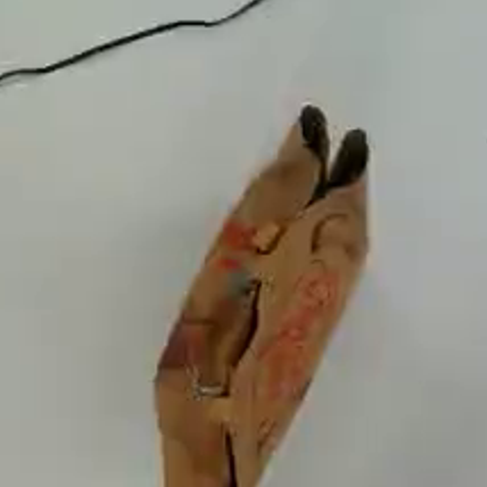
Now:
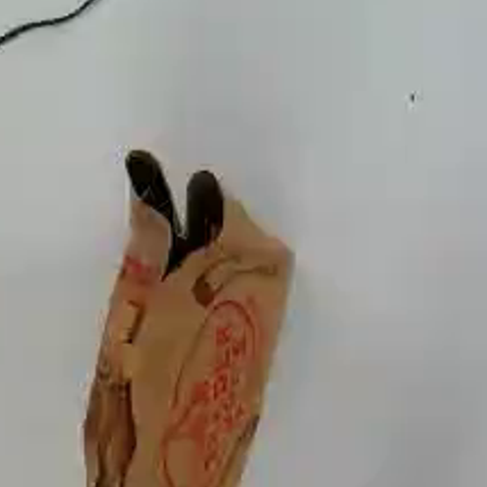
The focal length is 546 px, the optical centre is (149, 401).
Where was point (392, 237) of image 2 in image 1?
[450, 255]
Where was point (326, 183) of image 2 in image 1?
[404, 199]
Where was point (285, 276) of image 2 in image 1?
[357, 267]
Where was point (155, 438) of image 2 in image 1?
[261, 343]
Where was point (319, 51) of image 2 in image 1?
[419, 91]
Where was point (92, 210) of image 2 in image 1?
[201, 184]
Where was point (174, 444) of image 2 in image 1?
[263, 362]
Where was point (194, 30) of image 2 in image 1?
[319, 54]
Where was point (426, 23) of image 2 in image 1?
out of view
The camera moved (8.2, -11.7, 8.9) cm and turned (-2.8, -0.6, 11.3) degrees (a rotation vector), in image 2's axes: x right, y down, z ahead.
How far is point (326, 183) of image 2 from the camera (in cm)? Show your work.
Match in image 1: (404, 199)
Lens distortion: small
Corrected for the turn = (404, 199) rotated by (2.8, 0.6, -11.3) degrees = (368, 119)
Disparity in y = 119 - 183 = -64 px
Pixels from centre = 119 - 401 = -282 px
Depth = (focal length * move down - pixels from centre * move ahead) / disparity = (546 * (-11.7) - (-282) * 8.9) / (-64) = (-6388.2 - (-2509.8)) / (-64) = -3878.4 / (-64) = 60.6 cm
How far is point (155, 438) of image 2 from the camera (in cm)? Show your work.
Match in image 1: (261, 343)
Lens distortion: small
Corrected for the turn = (261, 343) rotated by (2.8, 0.6, -11.3) degrees = (251, 294)
Disparity in y = 294 - 438 = -144 px
Pixels from centre = 294 - 401 = -107 px
Depth = (focal length * move down - pixels from centre * move ahead) / disparity = (546 * (-11.7) - (-107) * 8.9) / (-144) = (-6388.2 - (-952.3)) / (-144) = -5435.9 / (-144) = 37.7 cm
